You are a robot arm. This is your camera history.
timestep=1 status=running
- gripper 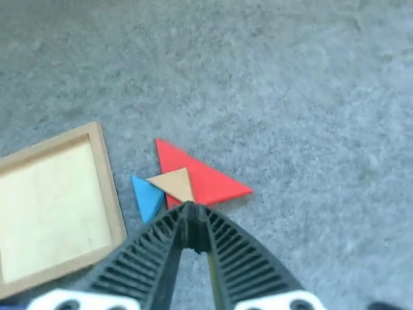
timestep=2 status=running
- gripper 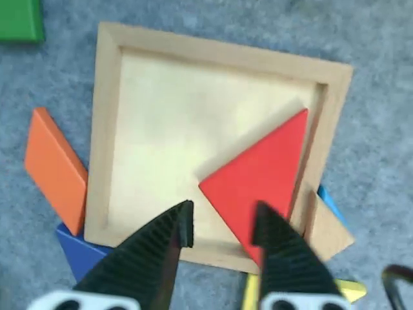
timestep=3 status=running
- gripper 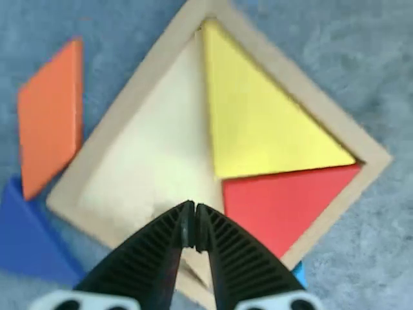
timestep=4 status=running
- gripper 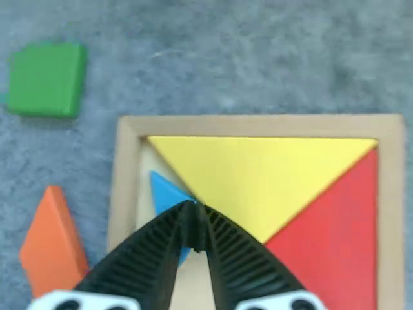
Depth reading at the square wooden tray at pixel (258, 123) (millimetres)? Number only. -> 120
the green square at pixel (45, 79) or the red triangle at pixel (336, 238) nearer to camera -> red triangle
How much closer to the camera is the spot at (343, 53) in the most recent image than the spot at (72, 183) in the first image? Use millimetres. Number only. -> 126
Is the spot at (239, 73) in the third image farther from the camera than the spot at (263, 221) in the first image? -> Nope.
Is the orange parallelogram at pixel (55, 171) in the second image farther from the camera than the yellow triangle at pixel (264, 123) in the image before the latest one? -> Yep.
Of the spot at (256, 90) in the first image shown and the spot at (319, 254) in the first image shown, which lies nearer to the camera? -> spot at (319, 254) in the first image shown
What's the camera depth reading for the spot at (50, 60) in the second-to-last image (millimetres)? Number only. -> 134
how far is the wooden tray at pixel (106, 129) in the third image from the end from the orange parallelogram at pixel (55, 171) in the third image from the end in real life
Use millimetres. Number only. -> 38
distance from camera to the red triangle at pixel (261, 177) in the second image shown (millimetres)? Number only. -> 152
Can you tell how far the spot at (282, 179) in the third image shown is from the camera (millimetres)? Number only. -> 142
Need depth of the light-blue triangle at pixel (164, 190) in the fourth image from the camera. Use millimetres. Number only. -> 129
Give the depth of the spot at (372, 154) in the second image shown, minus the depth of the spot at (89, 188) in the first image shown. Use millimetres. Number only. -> -92
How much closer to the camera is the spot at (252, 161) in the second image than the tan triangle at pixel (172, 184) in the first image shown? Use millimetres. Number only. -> 77
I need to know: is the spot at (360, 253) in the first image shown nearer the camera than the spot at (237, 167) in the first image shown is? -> Yep.
